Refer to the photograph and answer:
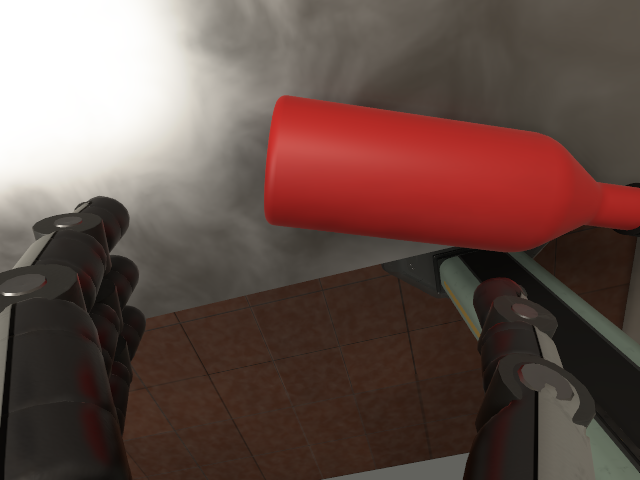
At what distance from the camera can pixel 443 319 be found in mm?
1415

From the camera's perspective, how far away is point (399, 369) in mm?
1529

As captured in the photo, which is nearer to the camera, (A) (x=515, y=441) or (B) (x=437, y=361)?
(A) (x=515, y=441)

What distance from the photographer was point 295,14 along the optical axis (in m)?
0.19

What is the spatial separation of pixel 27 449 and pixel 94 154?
0.23 meters

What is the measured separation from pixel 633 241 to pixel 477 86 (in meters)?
1.53

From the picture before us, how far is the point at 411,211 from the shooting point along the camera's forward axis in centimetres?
16.6

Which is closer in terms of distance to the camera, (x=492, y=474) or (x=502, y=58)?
(x=492, y=474)

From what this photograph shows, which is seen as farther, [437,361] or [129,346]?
[437,361]

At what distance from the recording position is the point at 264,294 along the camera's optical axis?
1.34 meters

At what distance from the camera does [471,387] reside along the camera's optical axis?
159.0cm

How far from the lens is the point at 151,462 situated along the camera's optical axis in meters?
1.76

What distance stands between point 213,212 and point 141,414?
70.41 inches

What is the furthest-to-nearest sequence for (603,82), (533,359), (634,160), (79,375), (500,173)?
(634,160) → (603,82) → (500,173) → (533,359) → (79,375)

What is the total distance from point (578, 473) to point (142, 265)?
0.26 meters

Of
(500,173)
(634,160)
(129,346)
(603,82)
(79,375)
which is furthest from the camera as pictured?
(634,160)

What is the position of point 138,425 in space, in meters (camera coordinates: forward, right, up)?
(1.641, -0.879, -0.898)

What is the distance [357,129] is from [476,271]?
83.8 cm

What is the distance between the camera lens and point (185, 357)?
4.810 ft

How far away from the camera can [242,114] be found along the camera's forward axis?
210 millimetres

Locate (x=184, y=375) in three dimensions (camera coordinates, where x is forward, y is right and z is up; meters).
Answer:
(1.510, -0.604, -0.604)

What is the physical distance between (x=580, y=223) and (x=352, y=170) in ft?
0.44

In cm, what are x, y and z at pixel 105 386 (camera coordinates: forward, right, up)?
(5.4, -3.4, -2.3)
